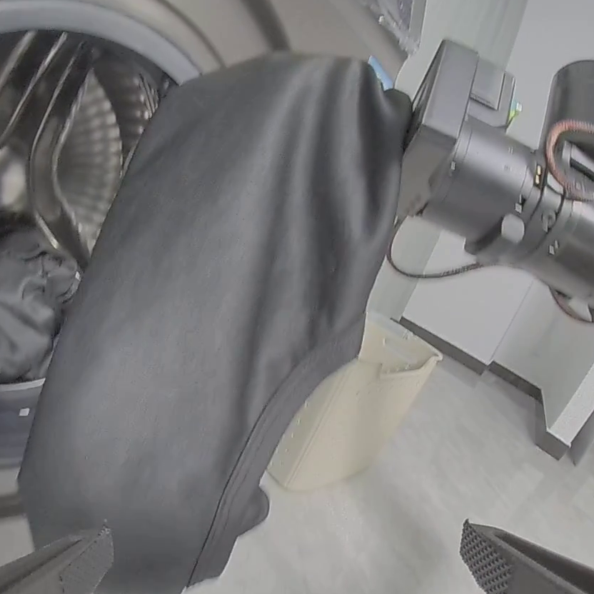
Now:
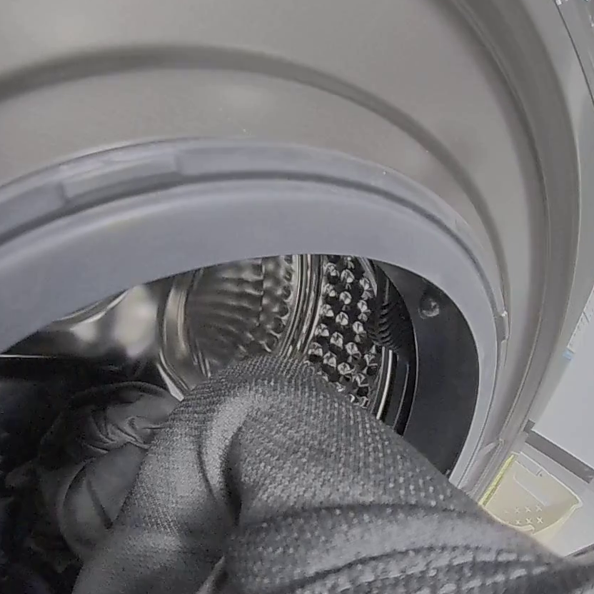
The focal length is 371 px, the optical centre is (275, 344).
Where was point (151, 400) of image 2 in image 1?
[23, 236]
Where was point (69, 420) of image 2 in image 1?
out of view
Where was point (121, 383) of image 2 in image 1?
[0, 228]
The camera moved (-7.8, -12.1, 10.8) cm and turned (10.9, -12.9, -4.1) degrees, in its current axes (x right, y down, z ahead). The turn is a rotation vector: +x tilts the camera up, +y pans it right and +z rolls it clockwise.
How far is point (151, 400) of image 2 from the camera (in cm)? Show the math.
Same point in image 1: (23, 236)
Lens distortion: too large to triangulate
Depth by eye ≈ 34.7 cm
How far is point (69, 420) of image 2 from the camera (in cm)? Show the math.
Same point in image 1: out of view, so can't triangulate
Depth by eye ≈ 33.7 cm
